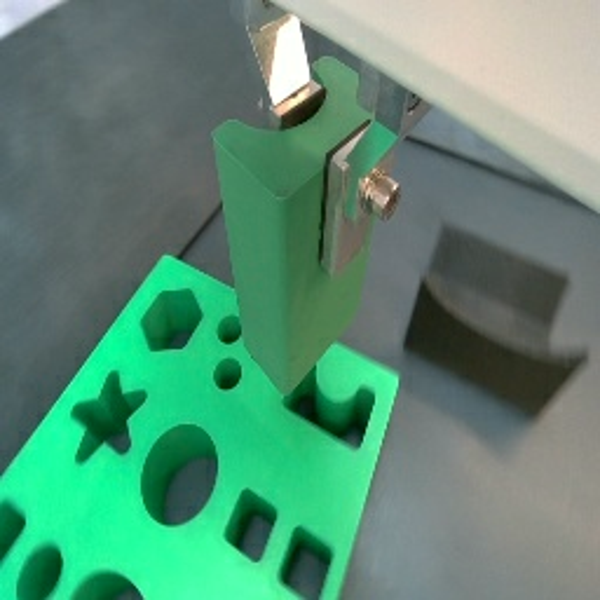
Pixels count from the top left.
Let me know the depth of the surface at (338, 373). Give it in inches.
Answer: 11.0
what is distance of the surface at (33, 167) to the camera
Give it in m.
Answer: 0.325
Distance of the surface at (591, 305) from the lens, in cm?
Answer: 36.0
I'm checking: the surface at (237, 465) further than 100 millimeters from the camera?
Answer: Yes.
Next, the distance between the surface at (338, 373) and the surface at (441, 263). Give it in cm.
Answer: 17.1
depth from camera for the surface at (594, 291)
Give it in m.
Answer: 0.368
